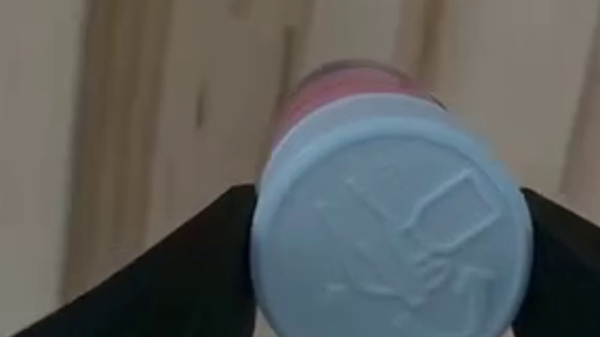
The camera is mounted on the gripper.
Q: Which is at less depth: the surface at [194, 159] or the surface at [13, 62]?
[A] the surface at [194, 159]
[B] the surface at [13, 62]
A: [B]
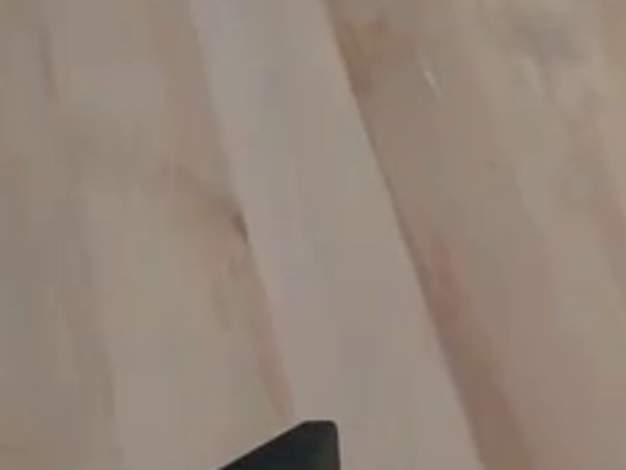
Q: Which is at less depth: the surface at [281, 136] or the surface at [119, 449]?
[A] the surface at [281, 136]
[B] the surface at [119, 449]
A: [B]
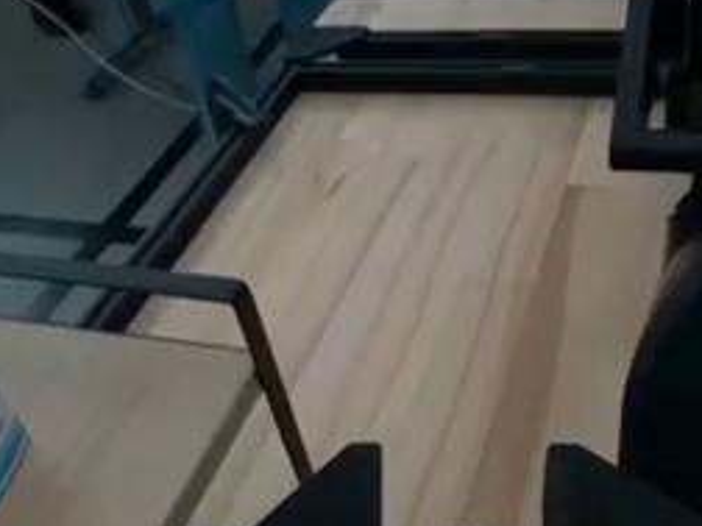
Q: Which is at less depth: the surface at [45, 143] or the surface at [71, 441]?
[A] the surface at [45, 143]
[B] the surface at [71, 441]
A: [B]
